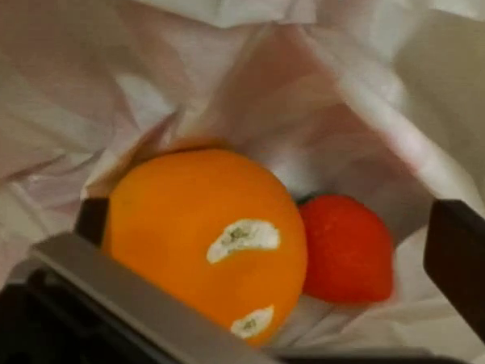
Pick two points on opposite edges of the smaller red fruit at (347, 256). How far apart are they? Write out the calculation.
Actual span ~ 4.5 cm
Edge pixels: (345, 196), (350, 306)
Apparent span = sqrt((350 - 345)**2 + (306 - 196)**2) = 110 px
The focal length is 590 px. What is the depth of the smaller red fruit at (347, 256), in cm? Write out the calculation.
Depth = focal length * actual span / apparent span = 590 * 4.5 / 110 = 24.1 cm
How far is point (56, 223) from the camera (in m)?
0.23
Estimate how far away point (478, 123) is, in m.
0.26
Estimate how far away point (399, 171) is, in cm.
25.6
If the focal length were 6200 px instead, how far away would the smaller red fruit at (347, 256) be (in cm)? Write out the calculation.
Depth = focal length * actual span / apparent span = 6200 * 4.5 / 110 = 253.6 cm
